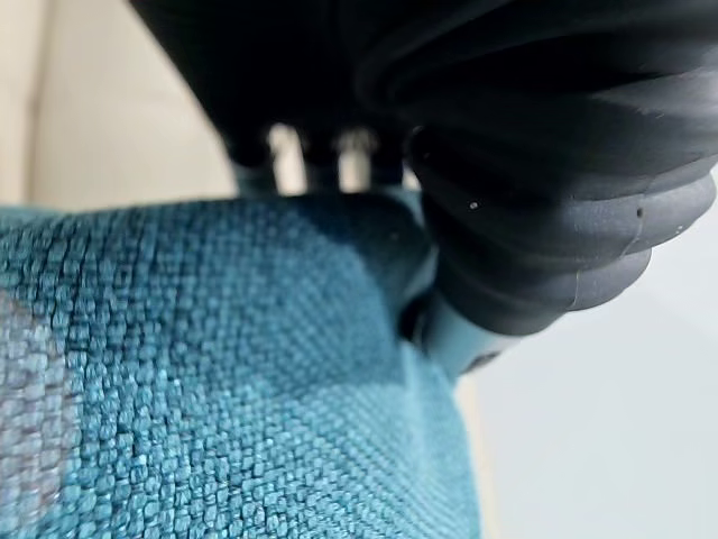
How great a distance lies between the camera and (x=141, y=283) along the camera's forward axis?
0.221ft

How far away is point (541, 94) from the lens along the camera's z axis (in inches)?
1.95

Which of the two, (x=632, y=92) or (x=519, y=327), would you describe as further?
(x=519, y=327)

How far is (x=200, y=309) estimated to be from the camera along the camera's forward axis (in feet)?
0.23

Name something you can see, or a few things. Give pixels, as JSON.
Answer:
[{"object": "teal cloth", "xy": [212, 381]}]

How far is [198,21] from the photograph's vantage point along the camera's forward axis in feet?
0.22

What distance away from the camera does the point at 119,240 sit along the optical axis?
0.07 meters

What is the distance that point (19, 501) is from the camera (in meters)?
0.05

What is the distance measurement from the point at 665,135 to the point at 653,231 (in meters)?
0.02

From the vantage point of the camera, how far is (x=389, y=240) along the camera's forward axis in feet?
0.30

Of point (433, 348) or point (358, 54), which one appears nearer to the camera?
point (358, 54)

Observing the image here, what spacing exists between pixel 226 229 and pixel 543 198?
0.204 ft

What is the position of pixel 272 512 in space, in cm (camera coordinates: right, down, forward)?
(-1.7, 4.1, 6.4)

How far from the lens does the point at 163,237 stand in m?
0.07

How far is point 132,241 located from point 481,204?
6.7 cm

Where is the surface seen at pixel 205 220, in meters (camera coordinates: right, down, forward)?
(-0.034, -0.015, 0.075)

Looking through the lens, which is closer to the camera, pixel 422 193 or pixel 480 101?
pixel 480 101

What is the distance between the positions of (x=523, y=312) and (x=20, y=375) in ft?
0.29
